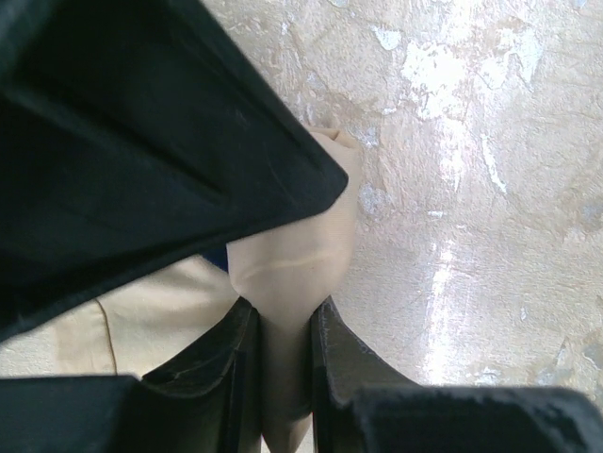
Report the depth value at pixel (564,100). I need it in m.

0.136 m

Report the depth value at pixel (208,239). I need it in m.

0.095 m

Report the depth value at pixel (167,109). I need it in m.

0.075 m

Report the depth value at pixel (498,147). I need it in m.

0.140 m

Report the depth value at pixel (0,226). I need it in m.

0.070 m

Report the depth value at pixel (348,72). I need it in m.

0.137 m

